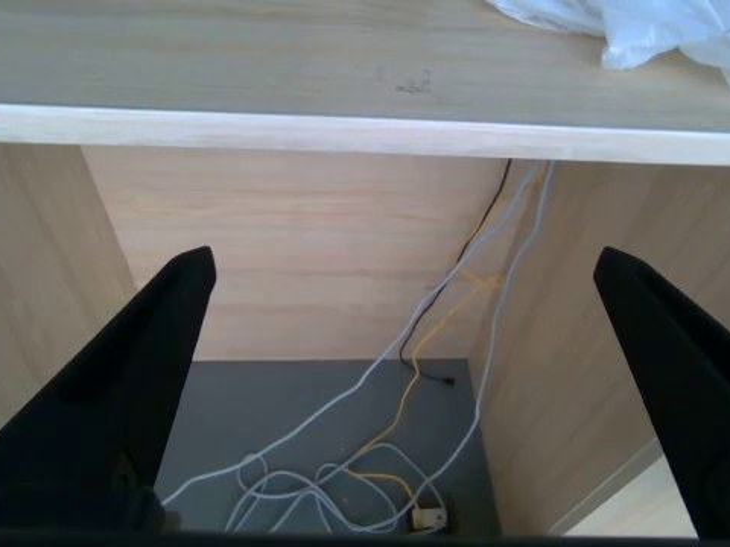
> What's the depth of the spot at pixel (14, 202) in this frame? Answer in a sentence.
The spot at pixel (14, 202) appears at a camera distance of 0.615 meters.
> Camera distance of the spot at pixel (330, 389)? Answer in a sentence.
The image puts the spot at pixel (330, 389) at a depth of 1.155 meters.
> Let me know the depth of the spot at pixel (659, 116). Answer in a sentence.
From where the picture was taken, the spot at pixel (659, 116) is about 0.258 meters away.
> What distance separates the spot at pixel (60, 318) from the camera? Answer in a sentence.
In this image, the depth of the spot at pixel (60, 318) is roughly 0.720 meters.
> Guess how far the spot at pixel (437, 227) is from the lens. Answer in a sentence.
The camera is separated from the spot at pixel (437, 227) by 0.923 meters.
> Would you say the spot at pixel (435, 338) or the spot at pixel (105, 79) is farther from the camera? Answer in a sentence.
Comparing the spot at pixel (105, 79) and the spot at pixel (435, 338), the more distant object is the spot at pixel (435, 338).
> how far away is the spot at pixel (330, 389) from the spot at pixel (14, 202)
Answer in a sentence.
The estimated distance from the spot at pixel (330, 389) to the spot at pixel (14, 202) is 0.736 meters.
